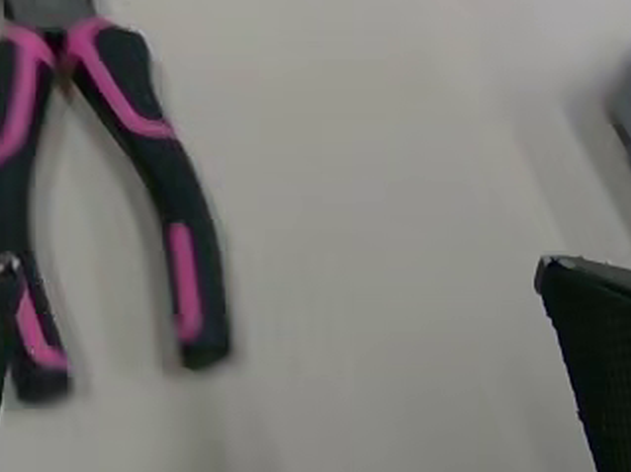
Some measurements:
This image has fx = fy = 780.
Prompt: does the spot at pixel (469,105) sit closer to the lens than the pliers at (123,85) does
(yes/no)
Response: No

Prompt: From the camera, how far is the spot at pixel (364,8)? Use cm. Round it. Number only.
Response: 25

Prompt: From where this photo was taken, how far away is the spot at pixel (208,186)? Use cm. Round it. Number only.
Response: 21

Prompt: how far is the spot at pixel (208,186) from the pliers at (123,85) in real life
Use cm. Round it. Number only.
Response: 4

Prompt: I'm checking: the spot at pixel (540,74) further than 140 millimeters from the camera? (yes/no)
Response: Yes

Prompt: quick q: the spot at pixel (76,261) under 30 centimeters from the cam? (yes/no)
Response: Yes

